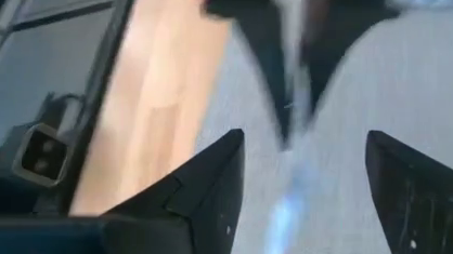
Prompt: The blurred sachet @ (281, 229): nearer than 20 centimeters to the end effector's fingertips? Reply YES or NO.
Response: YES

